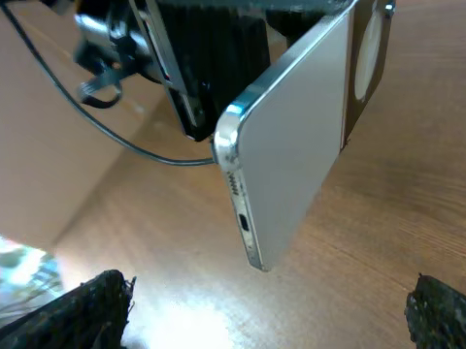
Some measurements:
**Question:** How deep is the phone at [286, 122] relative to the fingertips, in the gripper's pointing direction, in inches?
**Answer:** 1.0 inches.

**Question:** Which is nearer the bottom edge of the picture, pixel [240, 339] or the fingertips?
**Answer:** Pixel [240, 339].

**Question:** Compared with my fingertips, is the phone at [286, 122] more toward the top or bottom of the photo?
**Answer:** Top.

